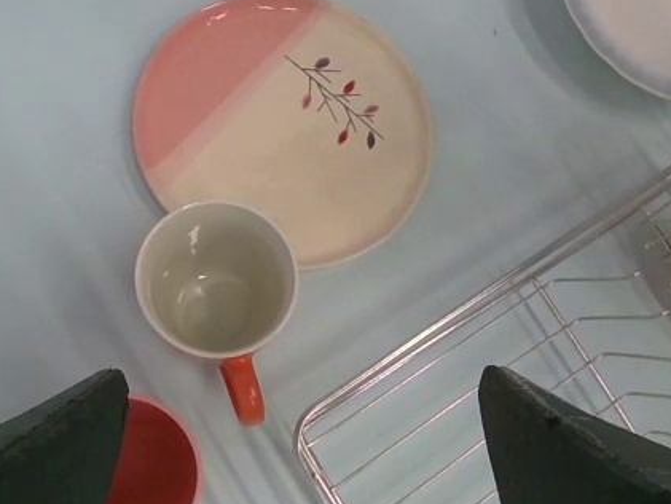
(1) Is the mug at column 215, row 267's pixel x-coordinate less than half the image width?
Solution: Yes.
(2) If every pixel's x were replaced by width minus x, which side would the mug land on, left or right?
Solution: Right.
